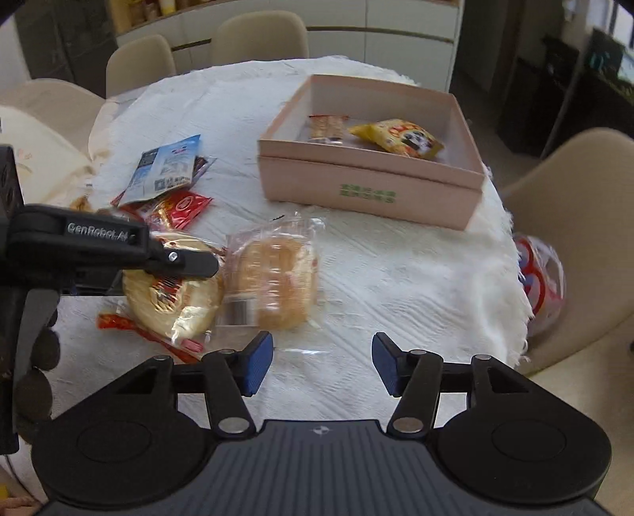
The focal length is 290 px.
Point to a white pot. No white pot in view, so I can't say.
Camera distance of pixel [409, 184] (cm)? 24.2cm
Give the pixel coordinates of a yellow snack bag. [400, 137]
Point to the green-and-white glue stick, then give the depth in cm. This image doesn't seem to have a green-and-white glue stick in it.
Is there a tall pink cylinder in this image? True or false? false
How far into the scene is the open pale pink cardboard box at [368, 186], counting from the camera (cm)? 25.5cm
